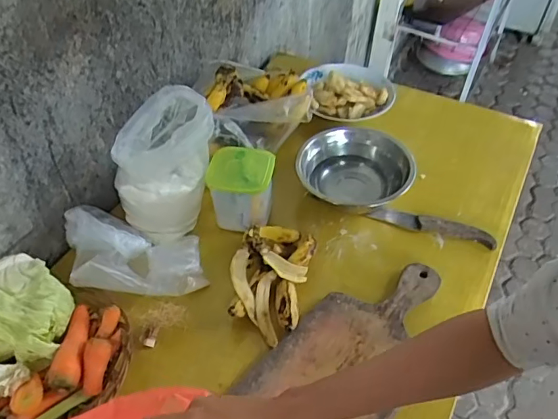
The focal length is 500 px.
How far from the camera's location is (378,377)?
0.414m

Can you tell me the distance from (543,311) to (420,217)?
1.481ft

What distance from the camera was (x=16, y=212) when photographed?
0.684 metres

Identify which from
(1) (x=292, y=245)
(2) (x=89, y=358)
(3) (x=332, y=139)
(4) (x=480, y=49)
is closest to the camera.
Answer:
(2) (x=89, y=358)

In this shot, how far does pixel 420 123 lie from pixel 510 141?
0.176 metres

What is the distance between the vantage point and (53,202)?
739mm

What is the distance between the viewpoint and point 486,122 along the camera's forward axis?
970 mm

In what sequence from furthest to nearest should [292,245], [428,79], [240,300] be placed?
[428,79] → [292,245] → [240,300]

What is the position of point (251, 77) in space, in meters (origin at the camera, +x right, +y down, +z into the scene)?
(-0.049, -0.236, 0.904)

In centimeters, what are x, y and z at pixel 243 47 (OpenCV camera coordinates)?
(-7.4, -34.3, 107.0)

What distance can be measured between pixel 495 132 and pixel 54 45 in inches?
30.50

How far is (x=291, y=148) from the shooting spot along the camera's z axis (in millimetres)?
916

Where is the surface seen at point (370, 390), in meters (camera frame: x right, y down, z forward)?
(0.077, 0.152, 0.412)

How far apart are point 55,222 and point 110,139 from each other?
0.495 ft

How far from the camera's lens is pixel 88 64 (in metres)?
0.704

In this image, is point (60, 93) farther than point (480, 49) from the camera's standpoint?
No

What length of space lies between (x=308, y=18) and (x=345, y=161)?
0.576 m

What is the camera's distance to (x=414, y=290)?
705mm

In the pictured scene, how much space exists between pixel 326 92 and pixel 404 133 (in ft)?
0.582

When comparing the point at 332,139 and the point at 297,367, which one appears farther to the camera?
the point at 332,139

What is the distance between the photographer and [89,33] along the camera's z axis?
0.688m

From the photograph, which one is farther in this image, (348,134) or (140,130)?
(348,134)

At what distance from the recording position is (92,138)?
2.492ft
